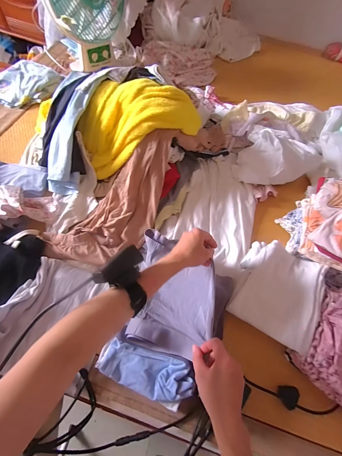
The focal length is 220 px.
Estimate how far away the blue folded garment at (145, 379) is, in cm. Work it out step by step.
Edges: (104, 347), (194, 393)
Real size: about 19.2 cm
Size in pixels = sqrt((194 - 104)^2 + (393 - 347)^2) = 101 px
Depth = focal length * real size / size in pixels = 220 * 19.2 / 101 = 41.8 cm
